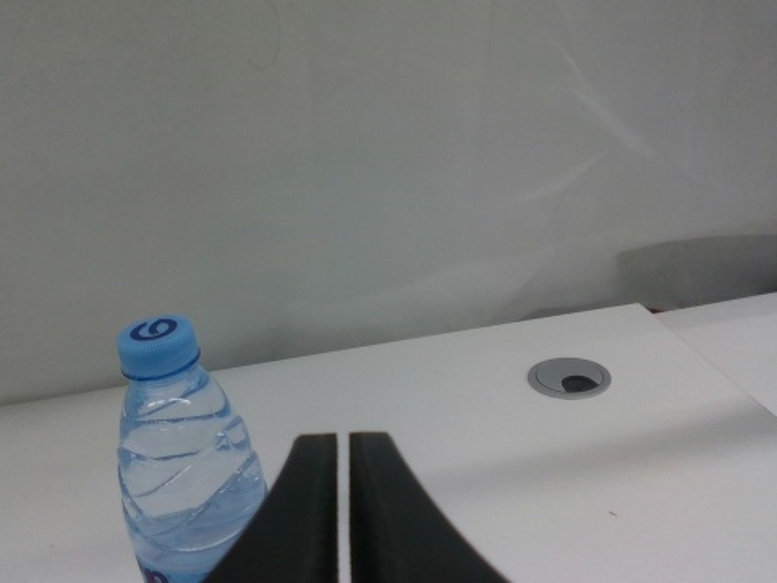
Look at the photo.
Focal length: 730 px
> If the camera rolled a full turn around its lens axis, which side of the image would the blue cap at (156,342) be on, left or right?
left
> Swinging the camera left or right would put the bottle at (193,486) farther from the centre of view. Which is it?
right
